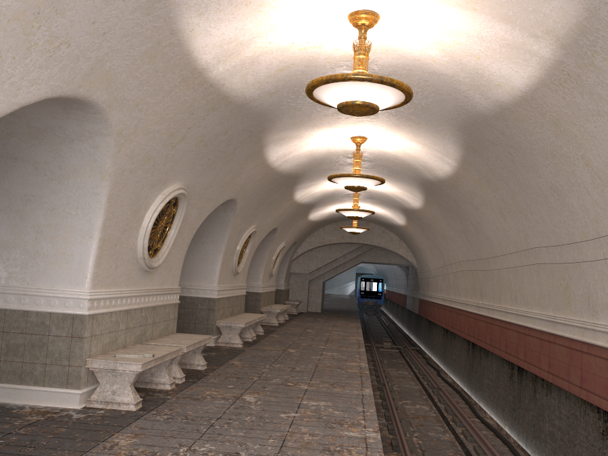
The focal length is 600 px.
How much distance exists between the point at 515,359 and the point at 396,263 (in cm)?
1687

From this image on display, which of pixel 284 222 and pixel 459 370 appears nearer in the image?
pixel 459 370

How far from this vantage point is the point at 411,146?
10.3m

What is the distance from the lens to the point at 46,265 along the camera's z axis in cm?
641

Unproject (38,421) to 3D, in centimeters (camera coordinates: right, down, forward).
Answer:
(-249, 182, 563)

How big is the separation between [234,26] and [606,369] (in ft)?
17.3

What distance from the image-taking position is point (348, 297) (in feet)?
175

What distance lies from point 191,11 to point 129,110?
1.20 metres

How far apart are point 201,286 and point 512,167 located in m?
6.85

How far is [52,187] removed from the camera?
20.4 ft

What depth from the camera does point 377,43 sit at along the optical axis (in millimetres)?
6302

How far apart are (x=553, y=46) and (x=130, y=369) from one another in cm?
510

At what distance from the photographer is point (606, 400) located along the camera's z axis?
21.1 ft

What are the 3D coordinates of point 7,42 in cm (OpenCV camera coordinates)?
(-185, -115, 379)

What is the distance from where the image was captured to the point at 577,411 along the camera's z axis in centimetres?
745

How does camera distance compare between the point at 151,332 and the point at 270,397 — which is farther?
the point at 151,332

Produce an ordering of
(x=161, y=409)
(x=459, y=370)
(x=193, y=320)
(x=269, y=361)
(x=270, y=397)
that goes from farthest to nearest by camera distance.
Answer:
(x=459, y=370) → (x=193, y=320) → (x=269, y=361) → (x=270, y=397) → (x=161, y=409)

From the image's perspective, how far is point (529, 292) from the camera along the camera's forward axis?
30.8 ft

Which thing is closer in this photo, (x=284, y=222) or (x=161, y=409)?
(x=161, y=409)

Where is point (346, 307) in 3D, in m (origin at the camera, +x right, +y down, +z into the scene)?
(2.35, 4.44, 33.25)

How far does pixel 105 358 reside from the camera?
21.2 ft

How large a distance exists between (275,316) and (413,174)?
7.66 m

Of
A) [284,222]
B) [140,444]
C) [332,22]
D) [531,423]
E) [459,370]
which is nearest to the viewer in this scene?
[140,444]
